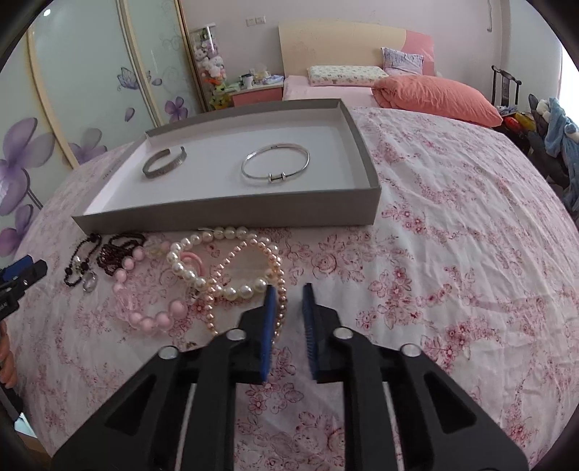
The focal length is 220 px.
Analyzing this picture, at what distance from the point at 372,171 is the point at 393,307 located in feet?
0.303

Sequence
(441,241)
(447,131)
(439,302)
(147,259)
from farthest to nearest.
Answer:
(447,131), (147,259), (441,241), (439,302)

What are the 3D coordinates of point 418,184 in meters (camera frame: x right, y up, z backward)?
(0.122, 0.047, -0.180)

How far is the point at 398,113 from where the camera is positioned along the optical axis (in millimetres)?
300

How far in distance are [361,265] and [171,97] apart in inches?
77.94

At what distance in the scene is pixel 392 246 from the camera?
0.143 meters

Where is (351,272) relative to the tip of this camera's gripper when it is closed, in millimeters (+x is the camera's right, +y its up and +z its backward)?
(38, 13, -6)

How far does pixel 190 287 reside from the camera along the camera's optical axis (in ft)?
0.459

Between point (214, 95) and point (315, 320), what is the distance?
7.306 ft

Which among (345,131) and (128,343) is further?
(345,131)

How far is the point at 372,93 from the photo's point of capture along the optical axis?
4.020ft

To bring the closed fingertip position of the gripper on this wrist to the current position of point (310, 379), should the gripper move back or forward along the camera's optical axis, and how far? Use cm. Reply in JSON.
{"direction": "back", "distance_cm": 3.2}

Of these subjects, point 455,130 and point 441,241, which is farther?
point 455,130

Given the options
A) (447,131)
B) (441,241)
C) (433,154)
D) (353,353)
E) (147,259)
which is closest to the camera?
(353,353)

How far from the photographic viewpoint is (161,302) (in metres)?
0.134

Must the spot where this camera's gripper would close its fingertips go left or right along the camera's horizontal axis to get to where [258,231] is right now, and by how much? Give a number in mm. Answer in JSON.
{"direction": "left", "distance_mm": 23}

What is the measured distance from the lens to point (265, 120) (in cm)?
28.5

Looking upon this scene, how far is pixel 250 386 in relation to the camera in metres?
0.097

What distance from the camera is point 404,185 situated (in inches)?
7.14

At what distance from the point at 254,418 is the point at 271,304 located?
6.4cm

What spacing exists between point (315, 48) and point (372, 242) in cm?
213.2

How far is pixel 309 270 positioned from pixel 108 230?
210mm

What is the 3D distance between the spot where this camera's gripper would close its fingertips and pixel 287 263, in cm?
2.4

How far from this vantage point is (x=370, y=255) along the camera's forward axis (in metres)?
0.141

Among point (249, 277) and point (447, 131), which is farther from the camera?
point (447, 131)

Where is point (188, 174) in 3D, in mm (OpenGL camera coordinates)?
(-115, 70, -232)

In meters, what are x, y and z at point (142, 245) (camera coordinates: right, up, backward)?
(-0.130, -0.009, -0.167)
